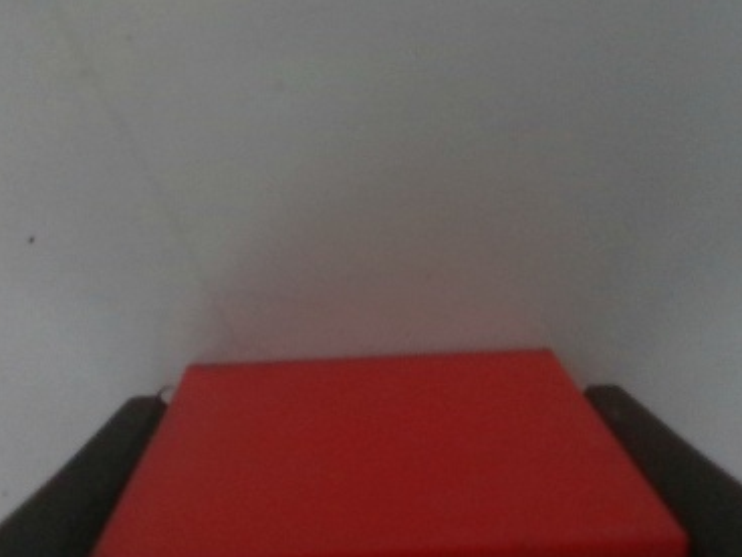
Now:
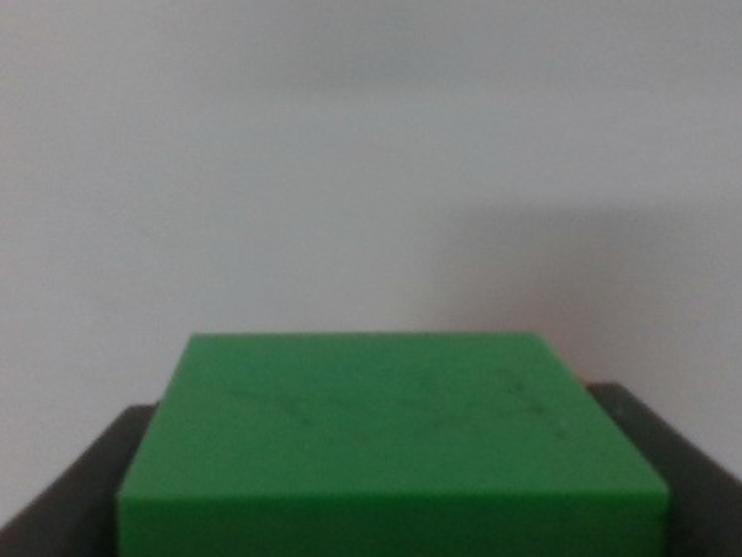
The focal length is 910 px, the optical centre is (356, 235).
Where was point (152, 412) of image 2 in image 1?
on the gripper
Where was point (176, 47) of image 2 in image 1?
out of view
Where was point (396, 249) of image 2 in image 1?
[192, 133]
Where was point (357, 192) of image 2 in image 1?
[107, 22]
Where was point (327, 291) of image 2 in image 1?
[65, 216]
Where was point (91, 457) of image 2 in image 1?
on the gripper
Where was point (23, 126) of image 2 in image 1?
out of view
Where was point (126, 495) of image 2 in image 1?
on the gripper
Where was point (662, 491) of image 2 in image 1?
on the gripper
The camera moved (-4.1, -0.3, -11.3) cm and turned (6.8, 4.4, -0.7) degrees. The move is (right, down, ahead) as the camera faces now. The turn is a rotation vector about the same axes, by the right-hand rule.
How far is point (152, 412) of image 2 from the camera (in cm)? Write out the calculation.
Match in image 1: it moves with the camera, so can't triangulate
Estimated depth ≈ 11.2 cm
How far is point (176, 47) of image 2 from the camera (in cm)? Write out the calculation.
Match in image 1: out of view, so can't triangulate
Estimated depth ≈ 22.3 cm
